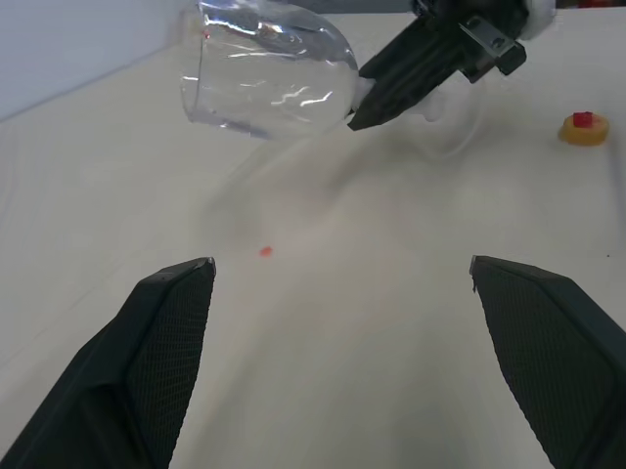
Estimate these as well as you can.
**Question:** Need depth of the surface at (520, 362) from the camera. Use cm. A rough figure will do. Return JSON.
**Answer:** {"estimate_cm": 8}

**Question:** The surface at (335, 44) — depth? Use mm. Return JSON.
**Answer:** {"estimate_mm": 216}

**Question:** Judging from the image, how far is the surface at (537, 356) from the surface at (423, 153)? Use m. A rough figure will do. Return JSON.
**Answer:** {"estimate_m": 0.26}

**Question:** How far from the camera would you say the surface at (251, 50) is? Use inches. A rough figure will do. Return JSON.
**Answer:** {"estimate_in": 8}

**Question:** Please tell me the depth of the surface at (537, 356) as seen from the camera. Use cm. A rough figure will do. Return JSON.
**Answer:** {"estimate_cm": 7}

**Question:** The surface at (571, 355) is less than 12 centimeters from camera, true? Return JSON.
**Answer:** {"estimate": true}

